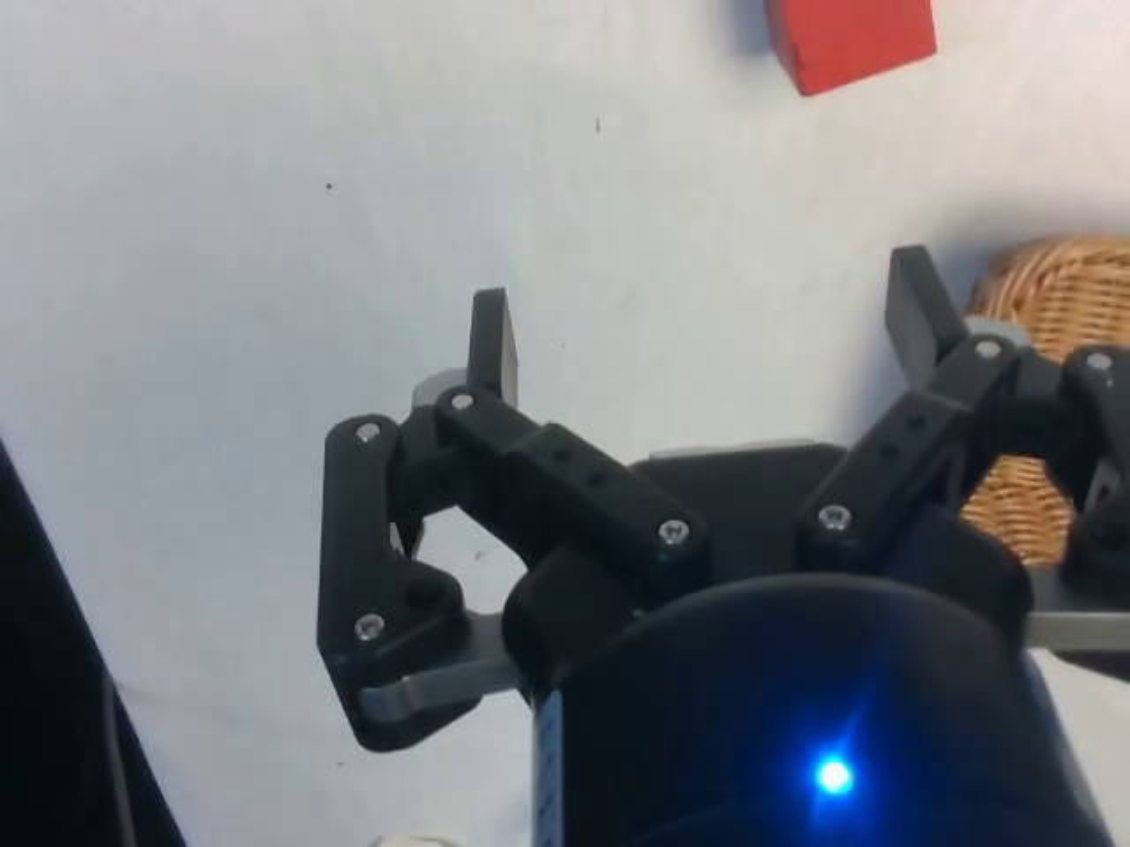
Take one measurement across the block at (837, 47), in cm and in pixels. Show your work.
Actual size ≈ 5.7 cm
Edges: (774, 47), (936, 47)
Apparent size = 936 - 774 = 162 px
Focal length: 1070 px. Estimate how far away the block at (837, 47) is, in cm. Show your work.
Distance = focal length × actual size / apparent size = 1070 × 5.7 / 162 = 37.6 cm
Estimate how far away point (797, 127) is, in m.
0.44
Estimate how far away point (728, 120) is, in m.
0.44
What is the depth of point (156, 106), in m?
0.43
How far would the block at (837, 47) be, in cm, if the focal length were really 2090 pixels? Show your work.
Distance = focal length × actual size / apparent size = 2090 × 5.7 / 162 = 73.5 cm
